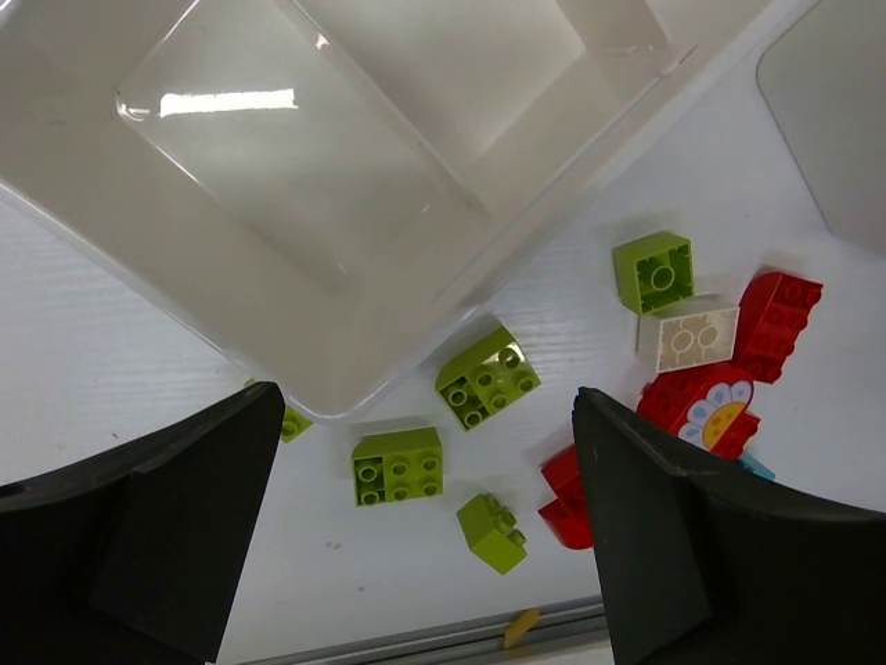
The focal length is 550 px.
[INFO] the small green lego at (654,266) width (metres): 0.04
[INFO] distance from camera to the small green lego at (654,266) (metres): 0.27
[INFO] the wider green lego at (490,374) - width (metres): 0.04
